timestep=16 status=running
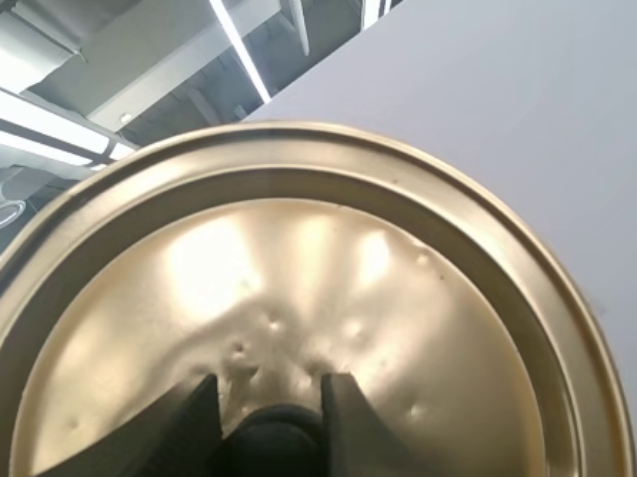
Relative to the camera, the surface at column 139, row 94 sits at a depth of 3179 mm.
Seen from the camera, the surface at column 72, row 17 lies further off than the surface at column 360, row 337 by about 2222 mm.
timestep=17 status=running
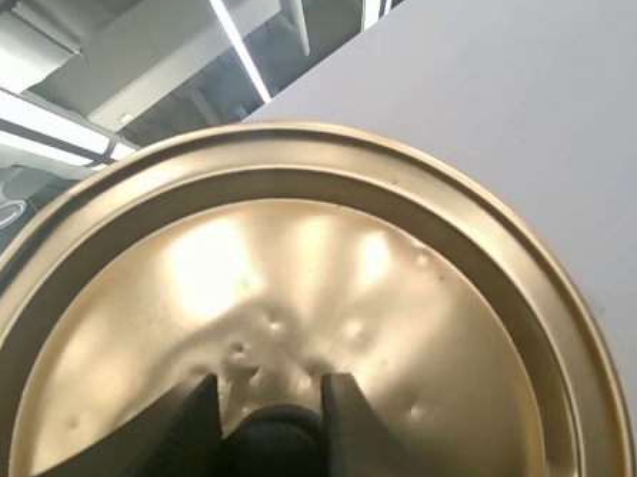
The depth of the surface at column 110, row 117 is 3324 mm.
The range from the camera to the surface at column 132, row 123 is 3577 mm.
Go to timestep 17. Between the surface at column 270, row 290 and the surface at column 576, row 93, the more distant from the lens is the surface at column 576, row 93.
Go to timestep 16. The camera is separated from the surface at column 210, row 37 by 3106 mm.
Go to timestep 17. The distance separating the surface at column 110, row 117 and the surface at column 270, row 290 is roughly 3478 mm.
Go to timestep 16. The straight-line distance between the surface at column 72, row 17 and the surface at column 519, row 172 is 2428 mm.
